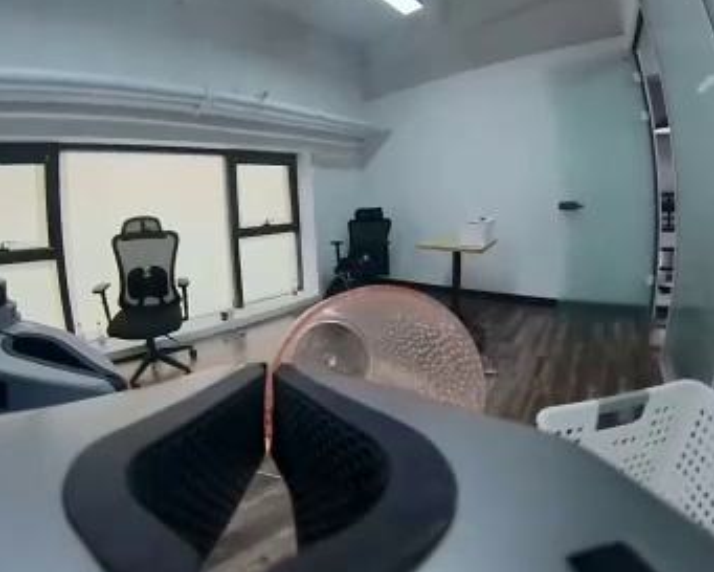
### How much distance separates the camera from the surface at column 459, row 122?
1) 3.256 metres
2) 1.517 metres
1

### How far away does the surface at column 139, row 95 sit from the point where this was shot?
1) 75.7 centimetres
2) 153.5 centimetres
2

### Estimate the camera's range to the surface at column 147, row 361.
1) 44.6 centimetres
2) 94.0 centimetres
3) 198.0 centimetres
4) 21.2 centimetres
3

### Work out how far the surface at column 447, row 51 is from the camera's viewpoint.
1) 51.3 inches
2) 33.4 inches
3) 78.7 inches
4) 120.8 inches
4

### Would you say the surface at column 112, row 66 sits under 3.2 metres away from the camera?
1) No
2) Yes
2

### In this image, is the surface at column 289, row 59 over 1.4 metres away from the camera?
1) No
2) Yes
2

